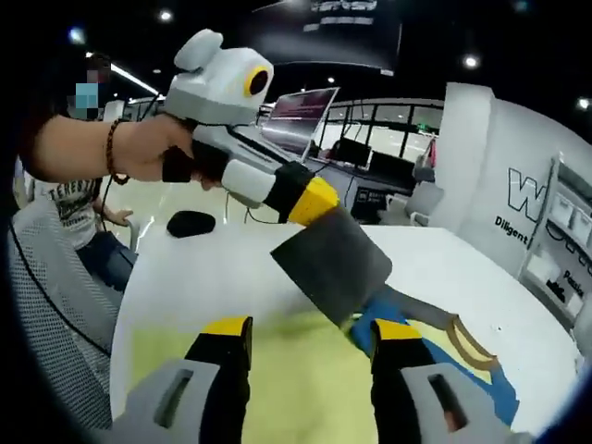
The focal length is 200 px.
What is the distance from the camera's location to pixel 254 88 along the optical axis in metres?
0.113

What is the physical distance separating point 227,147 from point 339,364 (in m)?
0.212

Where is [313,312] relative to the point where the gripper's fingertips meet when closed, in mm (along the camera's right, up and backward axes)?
(-4, -44, -98)

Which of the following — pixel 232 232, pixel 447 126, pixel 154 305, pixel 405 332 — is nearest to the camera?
pixel 405 332

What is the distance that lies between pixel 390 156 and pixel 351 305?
3.566m

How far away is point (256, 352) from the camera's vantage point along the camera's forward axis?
0.158 metres

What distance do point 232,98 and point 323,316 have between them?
0.238m

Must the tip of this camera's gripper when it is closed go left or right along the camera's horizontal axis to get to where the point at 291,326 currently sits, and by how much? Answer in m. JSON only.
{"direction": "left", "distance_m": 0.029}

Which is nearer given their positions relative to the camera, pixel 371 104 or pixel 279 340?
pixel 279 340

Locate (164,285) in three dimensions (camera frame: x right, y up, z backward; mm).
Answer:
(-187, -71, -198)

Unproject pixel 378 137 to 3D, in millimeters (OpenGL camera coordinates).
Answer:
(1505, 1983, -3589)

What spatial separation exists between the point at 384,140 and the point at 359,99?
4.294ft

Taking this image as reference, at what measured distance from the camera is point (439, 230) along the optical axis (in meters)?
0.782

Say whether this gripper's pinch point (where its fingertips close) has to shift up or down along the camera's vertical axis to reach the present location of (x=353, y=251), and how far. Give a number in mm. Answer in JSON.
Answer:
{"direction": "up", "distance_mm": 41}

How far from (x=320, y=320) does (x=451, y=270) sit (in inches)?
16.93

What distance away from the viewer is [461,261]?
49.8cm

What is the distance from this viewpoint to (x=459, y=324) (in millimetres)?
226

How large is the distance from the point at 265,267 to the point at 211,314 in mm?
119

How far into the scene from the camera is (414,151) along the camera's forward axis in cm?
291.0

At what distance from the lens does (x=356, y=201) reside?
80.65 inches

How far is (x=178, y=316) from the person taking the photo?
0.166 m

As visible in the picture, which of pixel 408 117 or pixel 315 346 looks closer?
pixel 315 346

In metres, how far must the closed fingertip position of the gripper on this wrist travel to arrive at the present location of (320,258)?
0.037

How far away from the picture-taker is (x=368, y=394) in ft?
0.431

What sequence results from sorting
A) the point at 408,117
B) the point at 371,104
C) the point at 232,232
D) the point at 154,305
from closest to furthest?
the point at 154,305 → the point at 232,232 → the point at 408,117 → the point at 371,104

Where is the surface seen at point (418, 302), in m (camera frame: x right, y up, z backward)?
(0.187, -0.119, -0.276)

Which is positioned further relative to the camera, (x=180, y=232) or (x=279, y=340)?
(x=180, y=232)
